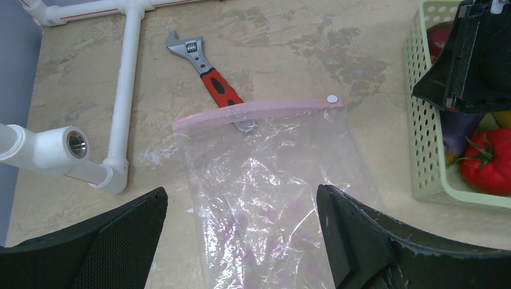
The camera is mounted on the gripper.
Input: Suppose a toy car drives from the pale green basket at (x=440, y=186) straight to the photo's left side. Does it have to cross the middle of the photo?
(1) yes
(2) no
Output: 1
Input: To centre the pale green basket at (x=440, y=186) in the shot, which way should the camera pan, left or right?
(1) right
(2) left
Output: 1
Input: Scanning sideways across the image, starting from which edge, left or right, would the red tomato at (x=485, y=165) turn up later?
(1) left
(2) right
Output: 1
